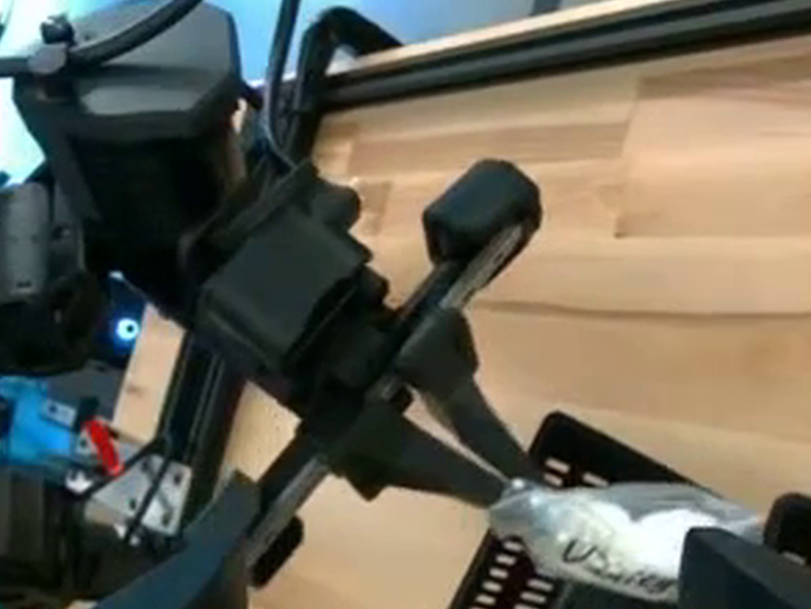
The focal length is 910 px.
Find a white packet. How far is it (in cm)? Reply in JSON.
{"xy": [602, 532], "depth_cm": 31.0}
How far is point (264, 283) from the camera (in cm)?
28.6
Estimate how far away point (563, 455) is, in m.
0.40
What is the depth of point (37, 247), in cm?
34.8
